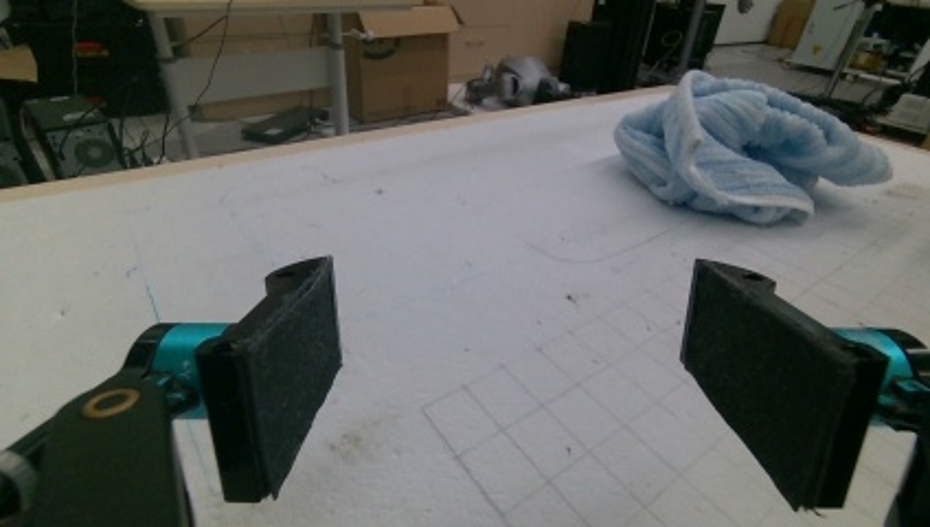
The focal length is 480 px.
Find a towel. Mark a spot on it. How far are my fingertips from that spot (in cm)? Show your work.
Where the fingertips would meet: pixel (505, 295), depth ≈ 11.4 cm
Towel: pixel (731, 148), depth ≈ 32.7 cm
Forward = object depth − fingertip depth = 32.7 − 11.4 = 21.3 cm
Right of the fingertips ≈ 17.4 cm
Down from the fingertips ≈ -8.7 cm
Straight-line distance = √(forward² + right² + down²) = √(21.3² + 17.4² + (-8.7)²) = 28.8 cm
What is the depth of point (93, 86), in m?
1.996
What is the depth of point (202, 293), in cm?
22.6
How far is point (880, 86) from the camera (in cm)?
300.5
